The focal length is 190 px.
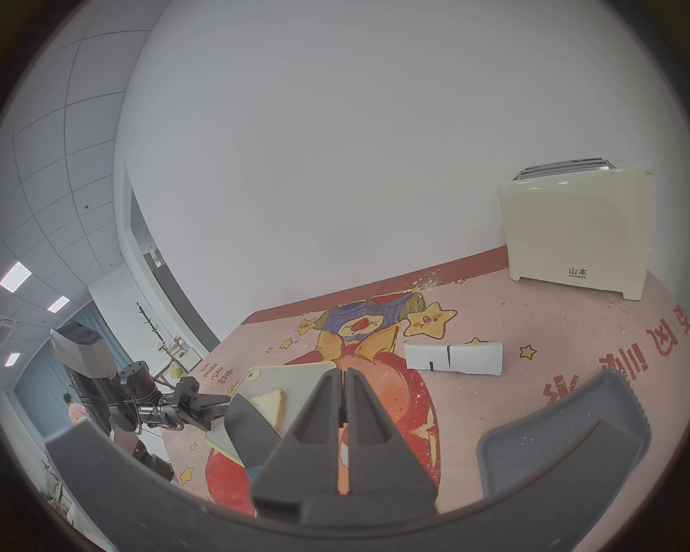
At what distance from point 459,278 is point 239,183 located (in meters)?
0.673

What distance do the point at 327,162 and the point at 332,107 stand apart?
130 mm

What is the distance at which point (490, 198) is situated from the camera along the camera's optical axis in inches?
11.86

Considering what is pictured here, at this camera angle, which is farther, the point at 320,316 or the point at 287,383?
the point at 320,316

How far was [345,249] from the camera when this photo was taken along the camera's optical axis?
19.41 inches

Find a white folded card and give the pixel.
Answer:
(453,357)

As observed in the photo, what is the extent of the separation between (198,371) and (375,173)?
0.825 metres

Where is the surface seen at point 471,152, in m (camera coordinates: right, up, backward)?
(0.245, 0.239, -0.276)

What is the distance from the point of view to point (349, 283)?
21.16 inches

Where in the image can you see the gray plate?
(546, 438)

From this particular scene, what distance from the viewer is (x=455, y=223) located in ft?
1.169

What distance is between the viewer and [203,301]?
3.626 feet

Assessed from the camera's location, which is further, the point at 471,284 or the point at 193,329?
the point at 193,329

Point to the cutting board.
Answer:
(294, 374)

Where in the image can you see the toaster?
[575,222]

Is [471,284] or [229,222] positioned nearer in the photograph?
[471,284]

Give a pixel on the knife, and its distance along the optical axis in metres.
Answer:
[251, 431], 0.205 metres

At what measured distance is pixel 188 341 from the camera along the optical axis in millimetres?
2259

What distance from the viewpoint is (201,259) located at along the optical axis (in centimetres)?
84.8

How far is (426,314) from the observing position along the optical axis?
29.5 centimetres

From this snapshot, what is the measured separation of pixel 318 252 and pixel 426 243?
0.291 metres

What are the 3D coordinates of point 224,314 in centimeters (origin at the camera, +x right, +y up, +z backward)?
(-74.4, -23.8, -102.3)
